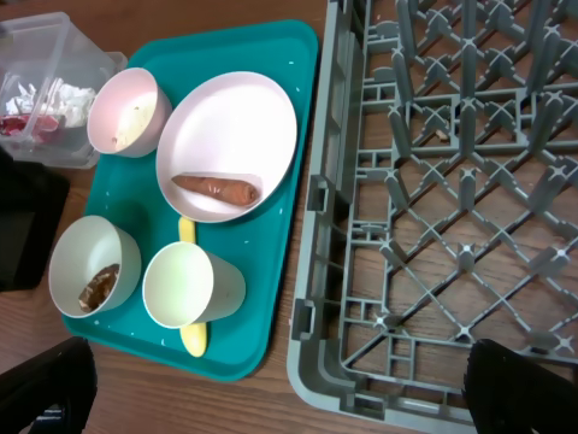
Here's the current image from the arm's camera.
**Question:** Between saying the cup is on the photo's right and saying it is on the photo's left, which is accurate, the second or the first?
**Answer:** the second

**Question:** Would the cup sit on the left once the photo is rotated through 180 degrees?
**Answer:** no

